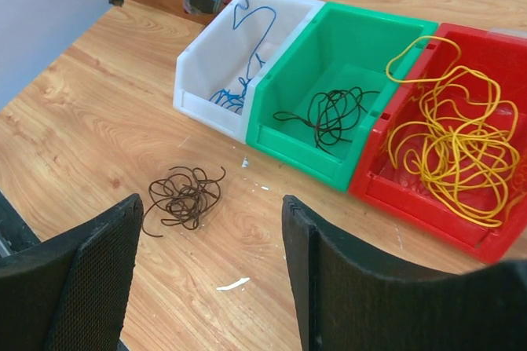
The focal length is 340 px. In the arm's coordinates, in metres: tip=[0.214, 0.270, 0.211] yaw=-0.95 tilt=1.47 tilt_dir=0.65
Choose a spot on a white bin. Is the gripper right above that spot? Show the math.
White bin: at (211, 63)
Going straight down, the gripper lands at: (282, 300)
Error right in the picture ≈ -0.060 m
Error up in the picture ≈ 0.289 m
Picture right, in the arm's axes = (cos(yaw), sin(yaw)) = (cos(-0.95), sin(-0.95)) = (0.582, -0.813)
Picture up, in the arm's axes = (-sin(yaw), cos(yaw)) = (0.813, 0.582)
Move = error right · picture right + error up · picture up = -0.060 · (0.582, -0.813) + 0.289 · (0.813, 0.582) = (0.200, 0.217) m
Target = tip + move = (0.214, 0.270) + (0.200, 0.217) = (0.414, 0.487) m
Length of the move = √(0.200² + 0.217²) = 0.295 m
Lined up (within 0.02 m)? 0.295 ≥ 0.02, so no
